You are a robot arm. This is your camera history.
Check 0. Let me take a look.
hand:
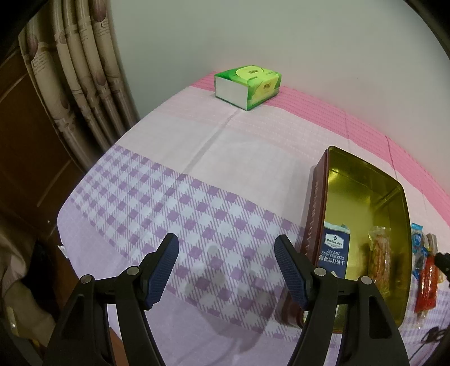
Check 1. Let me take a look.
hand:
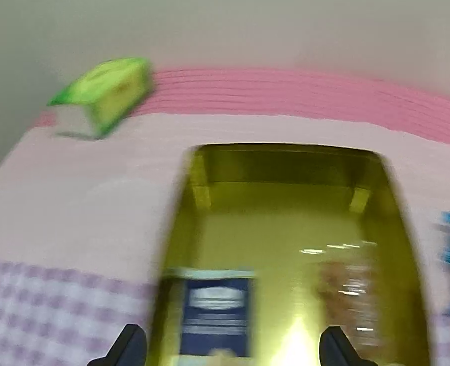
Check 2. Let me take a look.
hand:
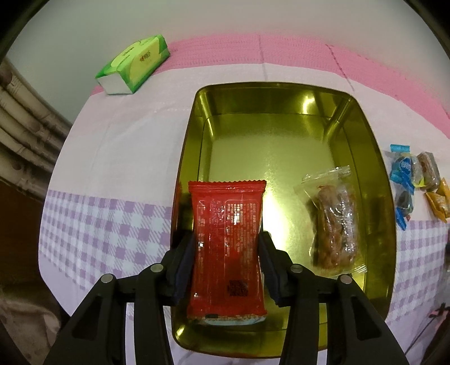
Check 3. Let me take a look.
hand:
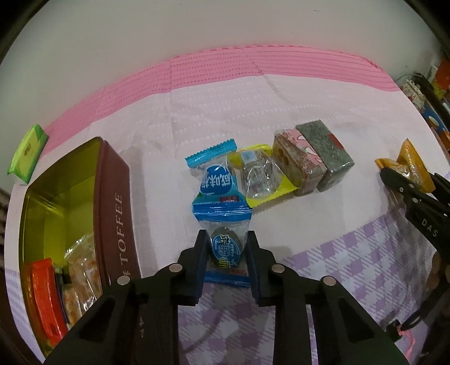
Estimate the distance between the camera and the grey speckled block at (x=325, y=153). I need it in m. Approx. 0.125m.
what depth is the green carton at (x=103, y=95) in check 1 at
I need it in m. Approx. 0.371m.
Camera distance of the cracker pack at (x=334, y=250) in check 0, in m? Approx. 0.161m.
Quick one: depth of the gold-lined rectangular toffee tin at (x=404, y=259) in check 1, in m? Approx. 0.188m.
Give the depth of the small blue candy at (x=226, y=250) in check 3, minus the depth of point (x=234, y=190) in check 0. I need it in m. -0.114m.
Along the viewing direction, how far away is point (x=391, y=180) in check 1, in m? Approx. 0.224m.
